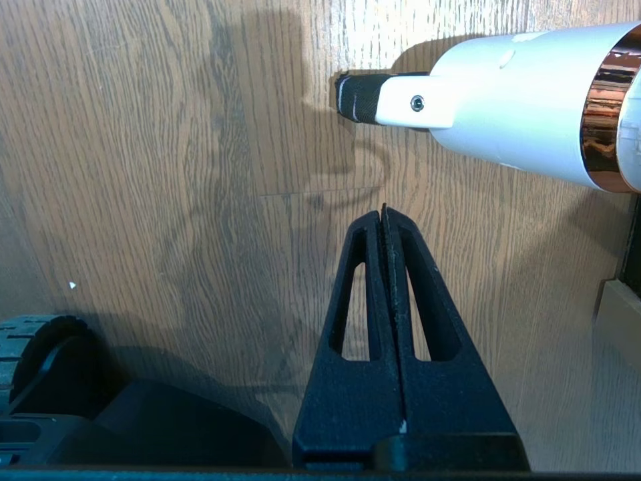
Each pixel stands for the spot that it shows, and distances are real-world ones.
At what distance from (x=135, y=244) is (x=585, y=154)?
0.41 meters

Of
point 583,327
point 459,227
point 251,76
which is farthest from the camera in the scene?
point 583,327

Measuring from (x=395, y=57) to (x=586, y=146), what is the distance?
23.0 cm

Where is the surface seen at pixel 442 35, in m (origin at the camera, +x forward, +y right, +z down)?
(0.358, 0.104, -0.176)

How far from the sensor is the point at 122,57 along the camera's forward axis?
380 mm

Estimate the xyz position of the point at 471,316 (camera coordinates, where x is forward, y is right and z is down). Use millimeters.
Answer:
(468, 168, 84)

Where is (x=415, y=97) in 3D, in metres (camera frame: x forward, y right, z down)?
(0.260, 0.058, -0.088)

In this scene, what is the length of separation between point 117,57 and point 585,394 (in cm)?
63.5

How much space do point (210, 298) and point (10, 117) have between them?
0.25m

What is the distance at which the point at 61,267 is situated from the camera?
47.1cm

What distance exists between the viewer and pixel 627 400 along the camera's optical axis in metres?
0.52

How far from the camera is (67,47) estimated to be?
1.244 ft

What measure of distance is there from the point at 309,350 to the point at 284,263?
114 mm

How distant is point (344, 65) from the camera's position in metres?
0.37

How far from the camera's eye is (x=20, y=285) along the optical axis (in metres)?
0.48

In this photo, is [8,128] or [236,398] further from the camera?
[236,398]

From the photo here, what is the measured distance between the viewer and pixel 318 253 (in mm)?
446

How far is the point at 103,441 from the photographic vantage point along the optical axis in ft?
1.09

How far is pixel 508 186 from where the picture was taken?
16.06 inches

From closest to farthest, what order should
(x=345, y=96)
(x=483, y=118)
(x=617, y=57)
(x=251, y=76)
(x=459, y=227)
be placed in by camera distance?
(x=617, y=57) < (x=483, y=118) < (x=345, y=96) < (x=251, y=76) < (x=459, y=227)

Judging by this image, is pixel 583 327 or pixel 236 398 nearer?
pixel 583 327

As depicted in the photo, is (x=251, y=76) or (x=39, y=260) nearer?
(x=251, y=76)

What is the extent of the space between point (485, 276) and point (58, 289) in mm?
465
